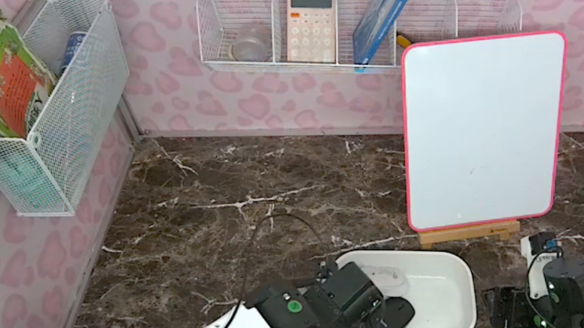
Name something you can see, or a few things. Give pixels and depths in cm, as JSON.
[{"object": "pink framed whiteboard", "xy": [483, 116], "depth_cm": 90.6}, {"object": "wooden whiteboard stand", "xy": [489, 230], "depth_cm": 99.8}]
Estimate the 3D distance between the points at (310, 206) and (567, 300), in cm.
58.4
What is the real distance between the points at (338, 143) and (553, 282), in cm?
66.4
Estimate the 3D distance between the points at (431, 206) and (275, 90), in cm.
45.8
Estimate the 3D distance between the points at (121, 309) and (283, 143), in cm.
48.2
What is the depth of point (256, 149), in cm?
121.1
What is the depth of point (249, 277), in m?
0.998
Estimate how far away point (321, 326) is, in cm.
55.3
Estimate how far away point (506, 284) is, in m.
0.763
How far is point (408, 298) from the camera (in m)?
0.961
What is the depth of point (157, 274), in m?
1.006
